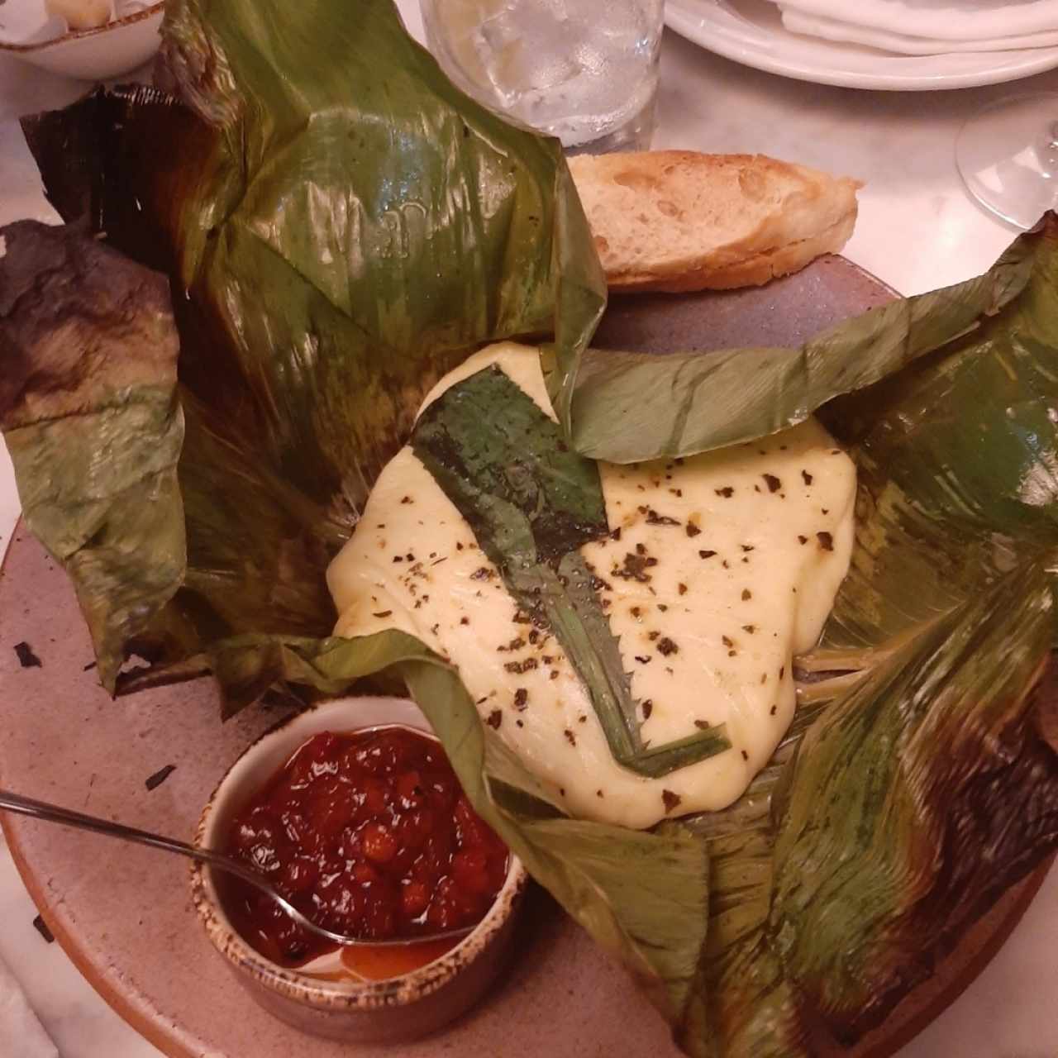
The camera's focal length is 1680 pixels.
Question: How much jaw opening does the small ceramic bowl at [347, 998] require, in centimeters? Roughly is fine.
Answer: I'd say 7 centimeters.

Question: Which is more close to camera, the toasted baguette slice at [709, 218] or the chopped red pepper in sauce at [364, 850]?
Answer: It's the chopped red pepper in sauce.

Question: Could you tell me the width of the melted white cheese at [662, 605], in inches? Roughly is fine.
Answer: About 5 inches across.

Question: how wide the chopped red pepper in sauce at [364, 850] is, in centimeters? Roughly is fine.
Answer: My estimate is 6 centimeters.

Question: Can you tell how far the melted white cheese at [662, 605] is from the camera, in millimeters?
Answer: 402 millimeters.

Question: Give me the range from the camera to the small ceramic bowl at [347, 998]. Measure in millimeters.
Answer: It's about 344 millimeters away.

